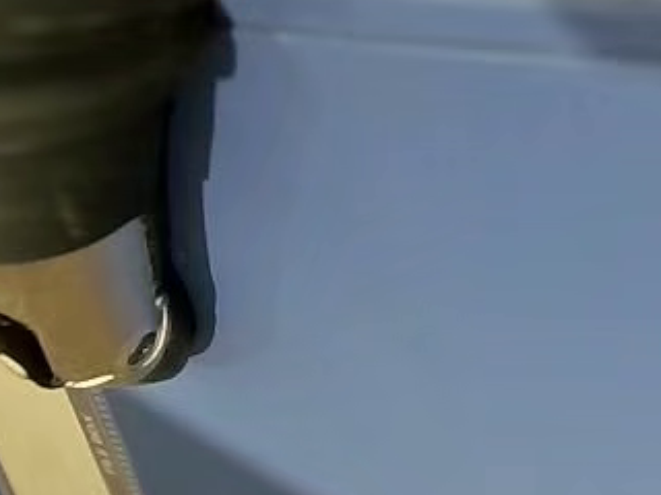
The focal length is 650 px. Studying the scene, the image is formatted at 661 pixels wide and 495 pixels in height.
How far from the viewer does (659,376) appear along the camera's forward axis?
3.54 inches

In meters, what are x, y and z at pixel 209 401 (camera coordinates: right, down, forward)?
(-0.021, 0.026, 0.116)

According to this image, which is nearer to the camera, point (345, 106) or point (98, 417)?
point (345, 106)

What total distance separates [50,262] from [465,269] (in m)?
0.055

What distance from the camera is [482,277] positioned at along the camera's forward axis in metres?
0.080

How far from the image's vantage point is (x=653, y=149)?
2.97 inches

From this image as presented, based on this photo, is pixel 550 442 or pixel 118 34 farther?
pixel 550 442

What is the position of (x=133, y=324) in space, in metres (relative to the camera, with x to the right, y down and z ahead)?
(-0.031, 0.012, 0.103)

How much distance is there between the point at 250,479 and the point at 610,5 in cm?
10.0

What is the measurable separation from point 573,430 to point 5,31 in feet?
0.293

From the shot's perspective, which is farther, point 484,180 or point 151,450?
point 151,450

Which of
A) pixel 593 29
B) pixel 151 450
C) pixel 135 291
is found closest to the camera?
pixel 593 29

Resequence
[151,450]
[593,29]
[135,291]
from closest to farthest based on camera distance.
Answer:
[593,29], [135,291], [151,450]

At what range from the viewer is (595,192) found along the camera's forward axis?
0.255ft

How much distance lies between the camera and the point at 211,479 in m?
0.131

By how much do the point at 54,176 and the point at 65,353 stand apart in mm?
36

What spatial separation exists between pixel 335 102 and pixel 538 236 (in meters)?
0.030

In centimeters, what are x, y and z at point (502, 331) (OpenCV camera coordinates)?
(2.2, 1.1, 8.6)

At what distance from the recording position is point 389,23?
0.065m

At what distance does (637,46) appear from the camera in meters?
0.068

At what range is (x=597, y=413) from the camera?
0.095 metres

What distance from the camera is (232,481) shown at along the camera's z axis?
5.01 inches

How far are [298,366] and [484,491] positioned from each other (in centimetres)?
3.6
